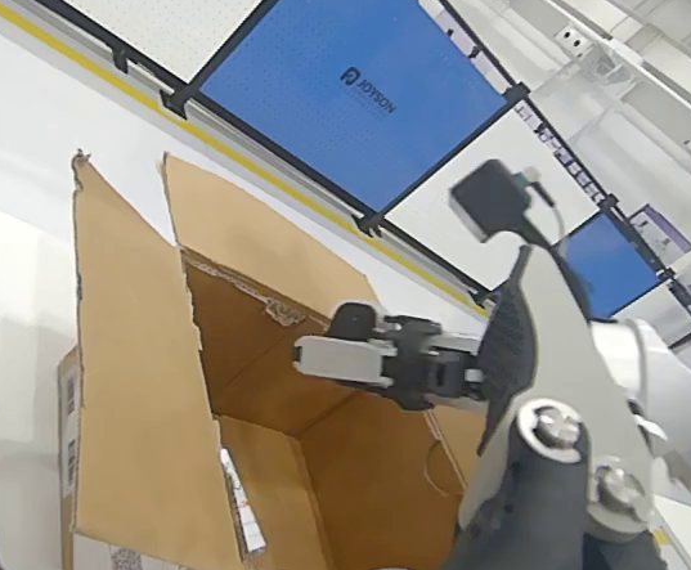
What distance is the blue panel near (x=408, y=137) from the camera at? 10.6 feet
